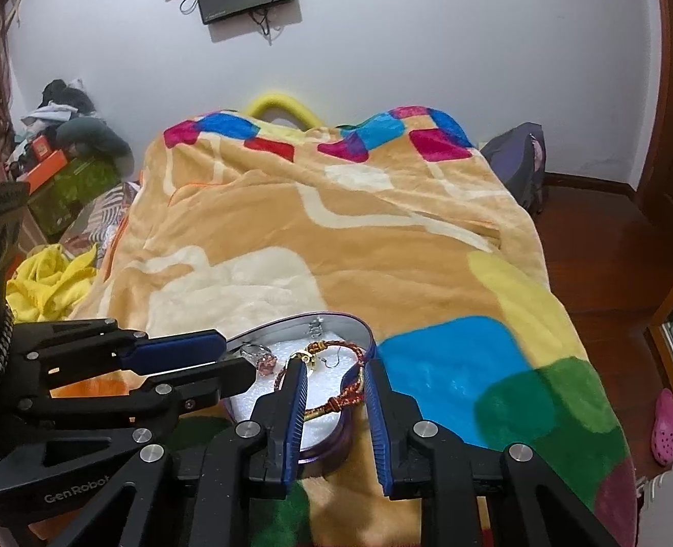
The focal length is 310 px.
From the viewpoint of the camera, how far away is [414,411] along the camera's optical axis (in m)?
0.086

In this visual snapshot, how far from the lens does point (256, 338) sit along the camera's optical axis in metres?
0.201

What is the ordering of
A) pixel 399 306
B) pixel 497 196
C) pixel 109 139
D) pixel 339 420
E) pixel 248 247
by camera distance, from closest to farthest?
pixel 339 420, pixel 399 306, pixel 248 247, pixel 497 196, pixel 109 139

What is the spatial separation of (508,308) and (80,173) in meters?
1.866

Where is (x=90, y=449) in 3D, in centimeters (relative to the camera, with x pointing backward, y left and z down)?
(-6.6, 8.0, 5.5)

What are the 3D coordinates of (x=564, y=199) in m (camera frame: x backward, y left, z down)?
(-1.330, -1.213, -0.416)

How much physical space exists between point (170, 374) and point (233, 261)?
0.193 meters

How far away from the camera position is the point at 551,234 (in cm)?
115.3

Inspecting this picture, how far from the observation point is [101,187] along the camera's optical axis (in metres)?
1.363

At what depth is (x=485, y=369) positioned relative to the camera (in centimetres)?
18.0

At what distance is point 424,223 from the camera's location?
0.319 meters

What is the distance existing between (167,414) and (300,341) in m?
0.120

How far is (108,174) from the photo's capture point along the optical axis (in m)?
1.421

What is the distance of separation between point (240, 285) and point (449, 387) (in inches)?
7.74

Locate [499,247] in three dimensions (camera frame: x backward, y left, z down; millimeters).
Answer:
(-403, -231, -40)

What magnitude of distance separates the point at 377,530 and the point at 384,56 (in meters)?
1.454

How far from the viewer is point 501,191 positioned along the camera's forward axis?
0.481m

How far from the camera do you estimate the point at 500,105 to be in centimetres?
117.7

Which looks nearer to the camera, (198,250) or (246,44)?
(198,250)

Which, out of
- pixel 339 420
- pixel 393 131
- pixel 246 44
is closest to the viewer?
pixel 339 420

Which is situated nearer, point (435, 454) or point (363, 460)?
point (435, 454)

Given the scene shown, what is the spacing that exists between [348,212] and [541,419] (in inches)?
10.18

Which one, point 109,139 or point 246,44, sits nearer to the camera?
point 246,44
